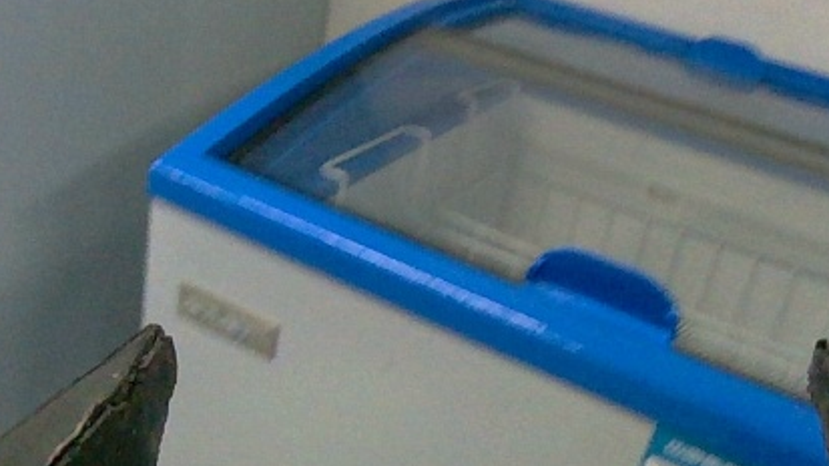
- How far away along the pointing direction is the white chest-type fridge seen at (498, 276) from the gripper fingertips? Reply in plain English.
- In the gripper's forward direction, the gap from the tips to the white chest-type fridge seen at (498, 276) measures 25.7 cm.
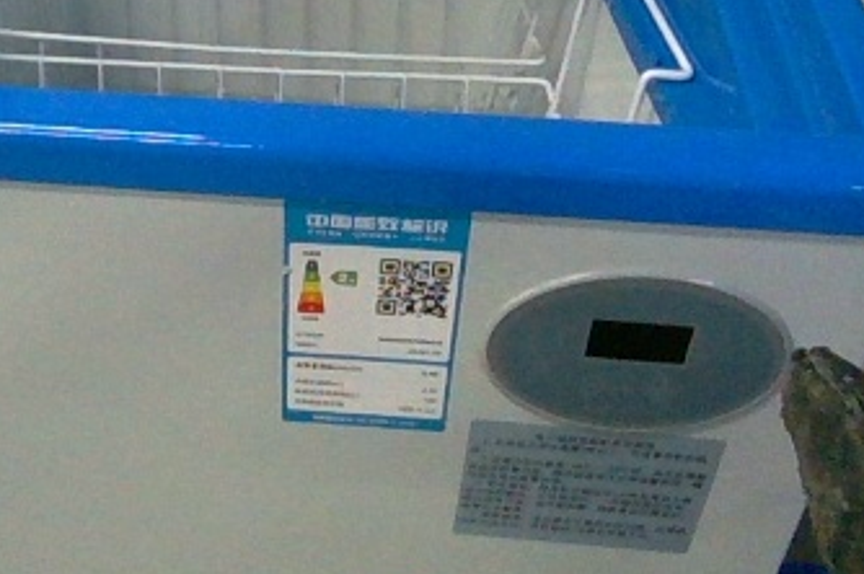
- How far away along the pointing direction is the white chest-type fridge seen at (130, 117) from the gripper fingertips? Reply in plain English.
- In the gripper's forward direction, the gap from the tips to the white chest-type fridge seen at (130, 117) measures 23.6 cm.
